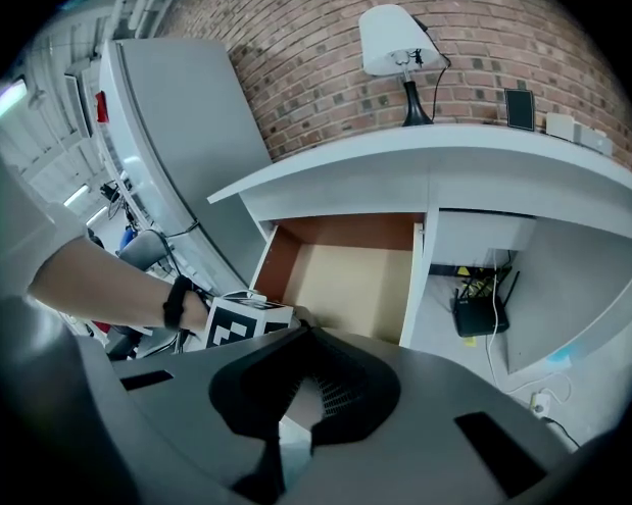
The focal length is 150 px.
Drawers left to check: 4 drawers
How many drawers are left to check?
There are 4 drawers left to check.
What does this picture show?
It shows a gripper's view of a white desk with an open drawer, with a person's arm reaching in from the left.
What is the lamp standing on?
The white desk.
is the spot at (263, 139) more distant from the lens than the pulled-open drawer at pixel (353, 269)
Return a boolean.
true
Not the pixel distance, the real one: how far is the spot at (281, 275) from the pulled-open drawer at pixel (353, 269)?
about 17.1 centimetres
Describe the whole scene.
A wide-angle view shows a white desk against a brick wall, with an open, empty drawer and a lamp on top. A tall, pale grey appliance or cabinet stands to the left, and a person's arm with a black wristband reaches in from that side. Part of a gripper fills the bottom of the view, and a black device with cables sits under the desk.
